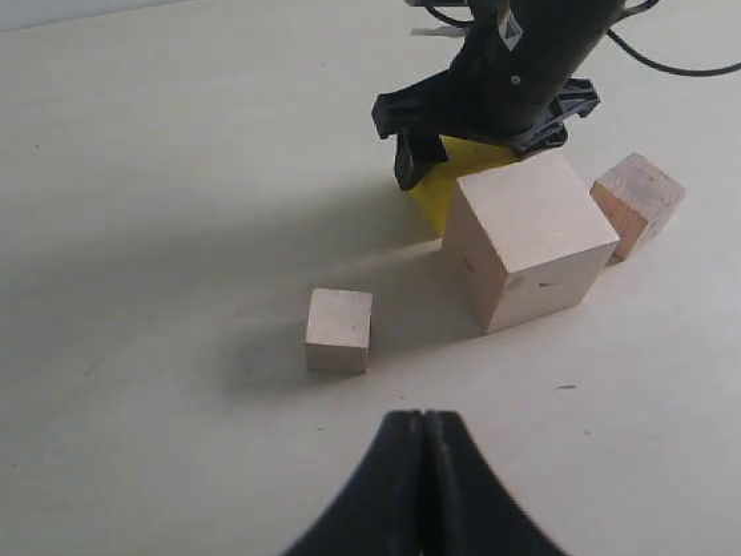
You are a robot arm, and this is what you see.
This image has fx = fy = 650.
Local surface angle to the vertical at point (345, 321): 89°
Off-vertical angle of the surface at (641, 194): 89°
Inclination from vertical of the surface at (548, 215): 89°
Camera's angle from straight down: 33°
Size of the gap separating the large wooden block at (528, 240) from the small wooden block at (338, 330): 0.069 m
